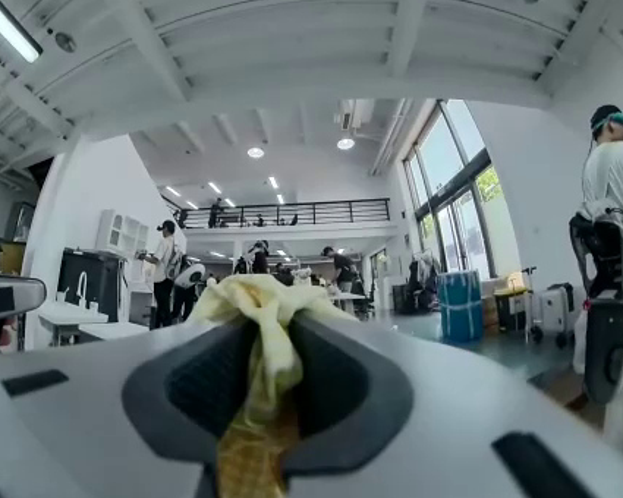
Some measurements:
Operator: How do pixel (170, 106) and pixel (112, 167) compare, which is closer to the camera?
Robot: Pixel (170, 106).
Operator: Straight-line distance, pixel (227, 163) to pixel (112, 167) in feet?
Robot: 15.0 feet.
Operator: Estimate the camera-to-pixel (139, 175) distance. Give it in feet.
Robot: 11.6 feet.
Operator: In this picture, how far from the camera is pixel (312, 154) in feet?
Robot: 23.8 feet.
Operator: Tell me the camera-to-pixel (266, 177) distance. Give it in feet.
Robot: 23.3 feet.
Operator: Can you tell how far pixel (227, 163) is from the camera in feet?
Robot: 22.8 feet.
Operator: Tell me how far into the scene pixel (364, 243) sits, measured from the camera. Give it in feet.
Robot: 26.1 feet.
